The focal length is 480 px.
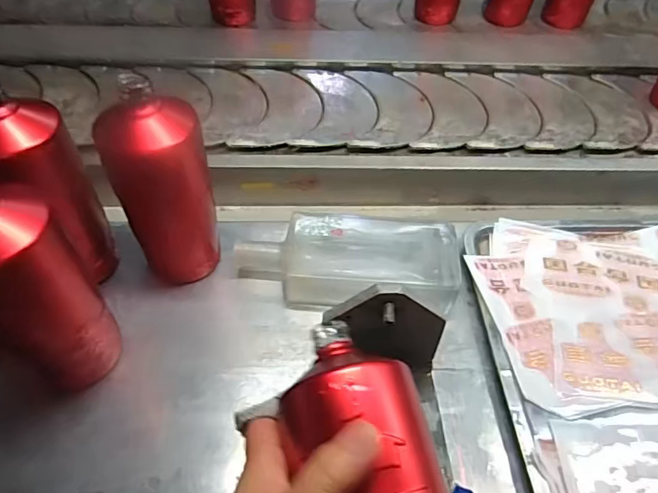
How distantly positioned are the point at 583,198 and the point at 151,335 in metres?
0.557

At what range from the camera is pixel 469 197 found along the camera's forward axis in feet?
2.033

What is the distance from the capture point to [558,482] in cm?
38.3

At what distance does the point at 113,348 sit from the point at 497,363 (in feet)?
1.152

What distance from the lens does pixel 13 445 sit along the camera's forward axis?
0.407 m

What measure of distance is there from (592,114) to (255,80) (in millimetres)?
497

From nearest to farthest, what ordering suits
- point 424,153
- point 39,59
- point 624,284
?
point 624,284 < point 424,153 < point 39,59

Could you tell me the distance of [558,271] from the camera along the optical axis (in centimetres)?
52.2

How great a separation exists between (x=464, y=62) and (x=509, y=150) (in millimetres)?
208

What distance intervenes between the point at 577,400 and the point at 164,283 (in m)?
0.418

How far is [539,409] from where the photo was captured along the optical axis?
42.7cm

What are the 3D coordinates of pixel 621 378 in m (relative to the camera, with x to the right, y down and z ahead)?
(0.274, 0.123, 0.450)

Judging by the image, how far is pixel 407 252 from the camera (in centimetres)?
48.7

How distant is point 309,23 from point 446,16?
0.238 m

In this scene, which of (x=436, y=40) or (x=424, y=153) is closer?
(x=424, y=153)

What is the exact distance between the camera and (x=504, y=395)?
42.9cm

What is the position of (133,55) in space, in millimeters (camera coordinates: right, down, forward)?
(-310, -307, 761)

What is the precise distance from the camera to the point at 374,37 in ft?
2.646

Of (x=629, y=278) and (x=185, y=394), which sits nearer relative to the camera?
(x=185, y=394)

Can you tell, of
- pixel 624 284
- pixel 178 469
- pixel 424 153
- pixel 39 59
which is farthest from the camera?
pixel 39 59

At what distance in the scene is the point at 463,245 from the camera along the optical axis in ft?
1.728

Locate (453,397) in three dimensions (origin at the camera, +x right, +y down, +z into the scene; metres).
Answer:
(0.115, 0.137, 0.445)
